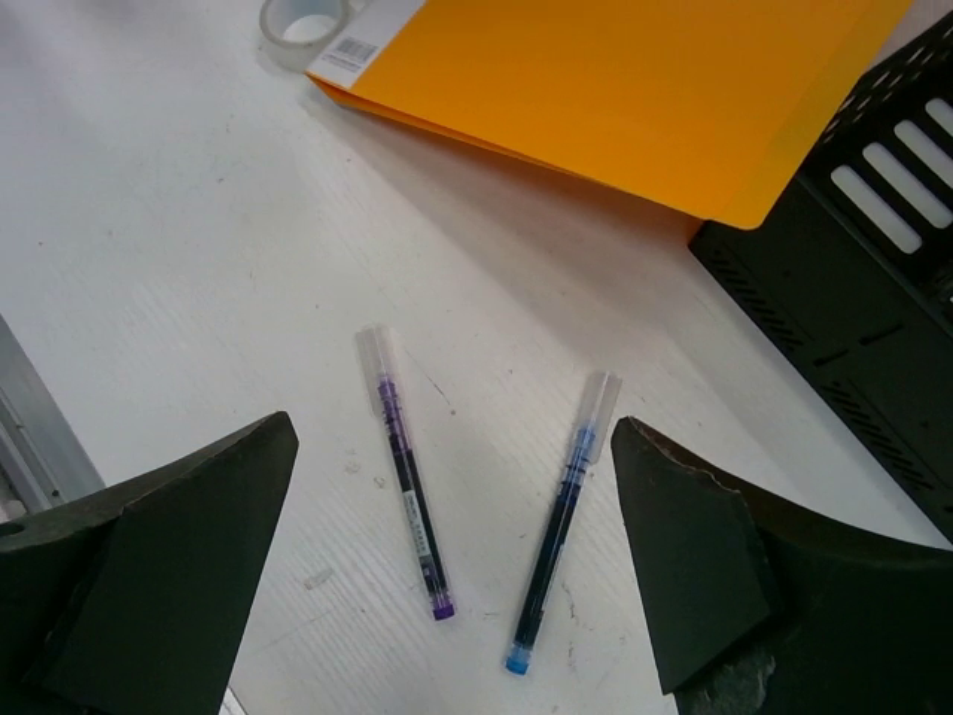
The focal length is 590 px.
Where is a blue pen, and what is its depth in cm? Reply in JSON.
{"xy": [563, 514], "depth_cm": 26.6}
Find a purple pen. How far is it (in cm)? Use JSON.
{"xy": [405, 477], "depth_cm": 27.2}
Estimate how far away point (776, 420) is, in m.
0.281
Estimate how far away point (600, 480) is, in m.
0.276
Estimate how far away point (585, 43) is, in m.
0.268
